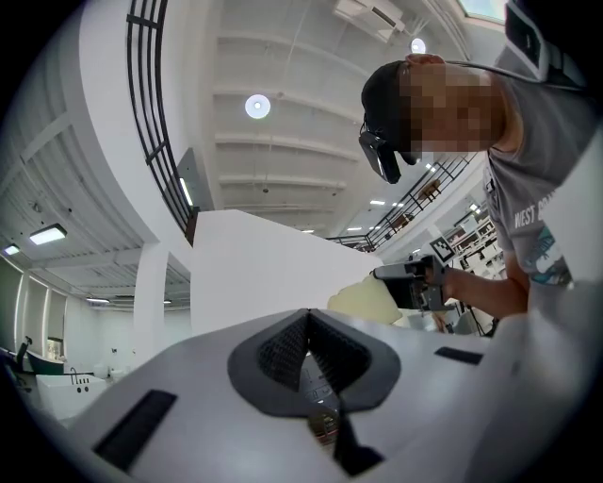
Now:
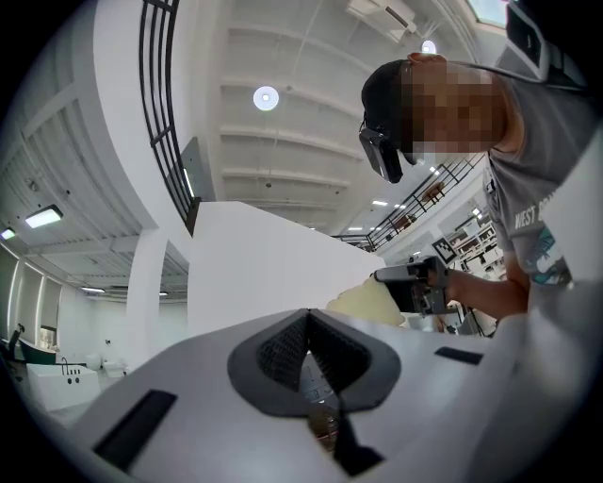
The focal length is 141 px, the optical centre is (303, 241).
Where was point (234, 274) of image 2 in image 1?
[234, 282]
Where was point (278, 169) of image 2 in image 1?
[274, 174]
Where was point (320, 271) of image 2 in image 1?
[318, 275]
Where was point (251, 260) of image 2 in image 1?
[250, 267]
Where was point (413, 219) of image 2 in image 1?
[410, 217]
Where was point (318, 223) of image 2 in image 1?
[317, 225]
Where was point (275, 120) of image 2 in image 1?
[268, 126]
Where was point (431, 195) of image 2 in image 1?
[427, 193]
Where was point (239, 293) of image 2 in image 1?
[240, 300]
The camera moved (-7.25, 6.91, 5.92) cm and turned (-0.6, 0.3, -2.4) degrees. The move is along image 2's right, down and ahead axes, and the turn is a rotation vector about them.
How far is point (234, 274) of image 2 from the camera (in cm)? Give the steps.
Match in image 1: (234, 282)
Lens distortion: small
Without the rotation = (234, 282) rotated by (0.6, -0.3, 2.4) degrees = (232, 278)
Parallax in y = 278 - 274 = 4 px, too small to triangulate
Depth ≈ 200.6 cm
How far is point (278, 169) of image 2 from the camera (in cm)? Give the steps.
Match in image 1: (274, 174)
Lens distortion: small
Without the rotation = (274, 174) rotated by (0.6, -0.3, 2.4) degrees = (276, 171)
Parallax in x = 276 - 278 = -2 px, too small to triangulate
Depth ≈ 504.8 cm
